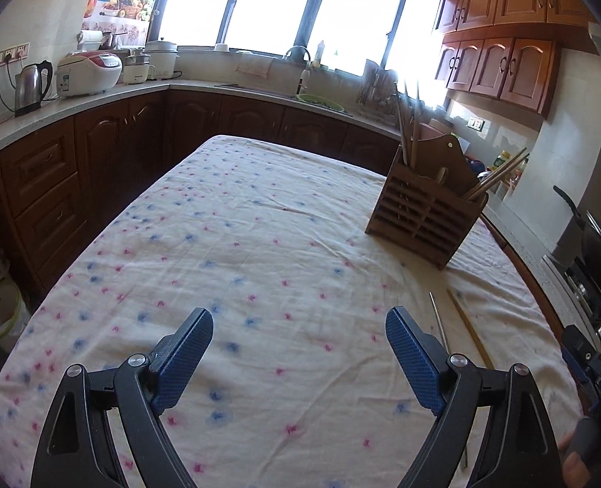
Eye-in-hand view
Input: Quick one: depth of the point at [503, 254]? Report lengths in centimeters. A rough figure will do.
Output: Approx. 48 centimeters.
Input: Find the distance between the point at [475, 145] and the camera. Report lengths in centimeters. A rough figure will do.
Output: Approx. 131 centimeters.
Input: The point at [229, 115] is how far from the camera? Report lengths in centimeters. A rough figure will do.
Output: Approx. 120 centimeters.
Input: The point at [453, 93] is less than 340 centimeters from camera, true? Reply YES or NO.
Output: YES.
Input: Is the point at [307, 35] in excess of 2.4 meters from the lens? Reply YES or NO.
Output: NO.
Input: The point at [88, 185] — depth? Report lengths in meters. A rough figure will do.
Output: Approx. 0.74 meters.
